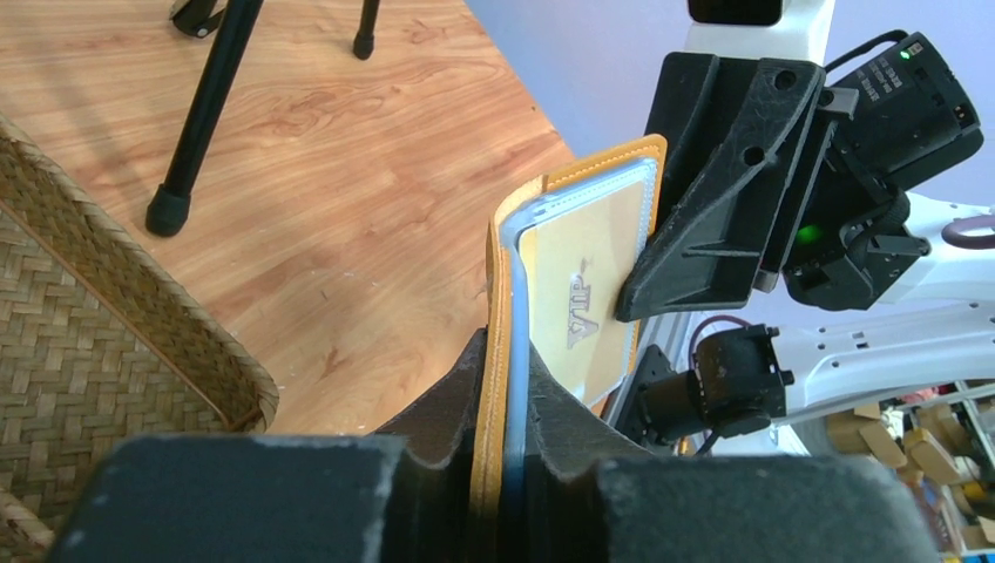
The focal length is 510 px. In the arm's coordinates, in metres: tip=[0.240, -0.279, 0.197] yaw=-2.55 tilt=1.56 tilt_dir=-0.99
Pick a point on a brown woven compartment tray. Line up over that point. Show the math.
Brown woven compartment tray: at (122, 364)
Where the gripper would land: (501, 345)
Gap right in the picture: about -0.084 m
Gap up in the picture: about 0.038 m (measured parallel to the ground, though from here the point appears below the landing spot)
Picture right, in the arm's axes = (cos(yaw), sin(yaw)) = (cos(-2.55), sin(-2.55)) = (-0.830, -0.558)
Picture up, in the arm's axes = (-sin(yaw), cos(yaw)) = (0.558, -0.830)
Move = gap right * picture right + gap up * picture up = -0.084 * (-0.830, -0.558) + 0.038 * (0.558, -0.830) = (0.091, 0.015) m
New position = tip + move = (0.240, -0.279) + (0.091, 0.015) = (0.331, -0.264) m
Distance to move = sqrt(0.091^2 + 0.015^2) = 0.092 m
Lined up already (within 0.02 m)? 0.092 >= 0.02, so no
